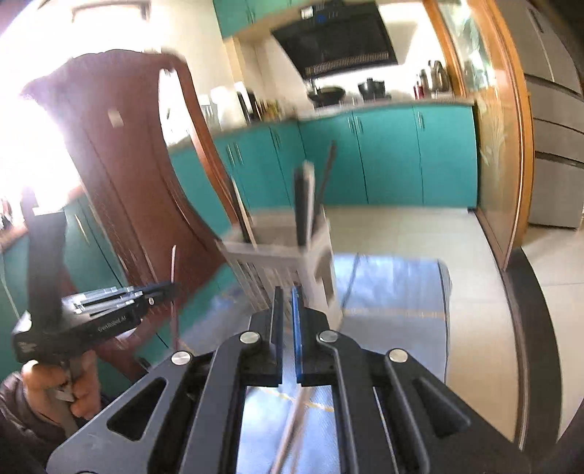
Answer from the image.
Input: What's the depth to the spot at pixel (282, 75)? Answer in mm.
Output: Approximately 1812 millimetres.
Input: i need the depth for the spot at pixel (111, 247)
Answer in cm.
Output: Close to 27.4 centimetres.
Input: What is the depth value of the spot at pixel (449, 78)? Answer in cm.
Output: Estimated at 107.1 centimetres.
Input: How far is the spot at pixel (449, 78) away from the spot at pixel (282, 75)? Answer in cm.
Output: Estimated: 155.7 centimetres.
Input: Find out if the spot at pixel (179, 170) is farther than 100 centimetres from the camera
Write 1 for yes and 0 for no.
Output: 0
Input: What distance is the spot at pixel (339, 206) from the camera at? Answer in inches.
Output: About 67.8 inches from the camera.
